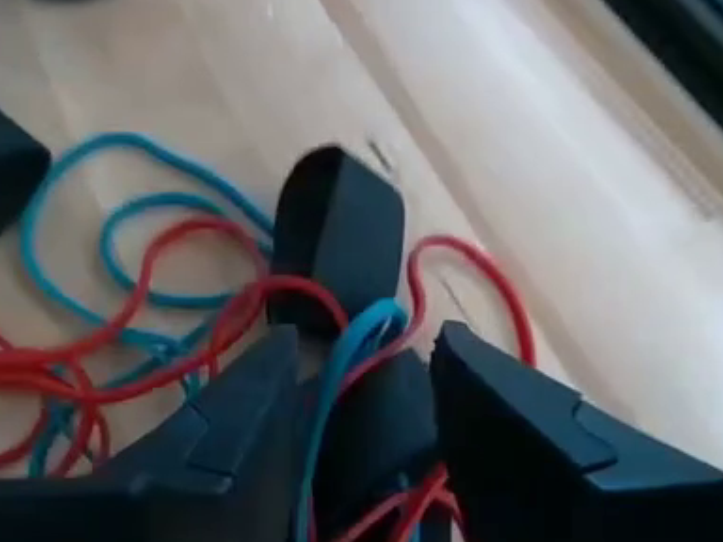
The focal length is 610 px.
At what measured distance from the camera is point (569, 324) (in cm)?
16.1

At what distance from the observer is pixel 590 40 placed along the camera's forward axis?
208 mm

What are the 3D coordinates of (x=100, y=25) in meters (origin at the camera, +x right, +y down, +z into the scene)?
(-0.079, -0.074, 0.175)

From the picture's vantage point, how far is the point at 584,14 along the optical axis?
0.699ft

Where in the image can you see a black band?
(336, 236)

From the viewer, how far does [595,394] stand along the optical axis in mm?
155

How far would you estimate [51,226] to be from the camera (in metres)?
0.147

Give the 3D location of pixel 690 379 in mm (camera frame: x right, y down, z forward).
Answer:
(83, 27, 161)

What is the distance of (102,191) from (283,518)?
103mm

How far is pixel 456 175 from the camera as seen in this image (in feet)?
0.574

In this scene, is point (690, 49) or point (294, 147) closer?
point (294, 147)

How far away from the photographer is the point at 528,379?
0.083m

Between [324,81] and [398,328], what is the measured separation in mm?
89

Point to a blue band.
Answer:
[351, 358]

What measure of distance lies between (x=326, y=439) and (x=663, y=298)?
0.348 feet

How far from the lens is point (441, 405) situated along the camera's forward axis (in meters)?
0.098

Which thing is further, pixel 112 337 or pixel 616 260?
pixel 616 260

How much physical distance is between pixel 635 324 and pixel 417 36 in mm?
108
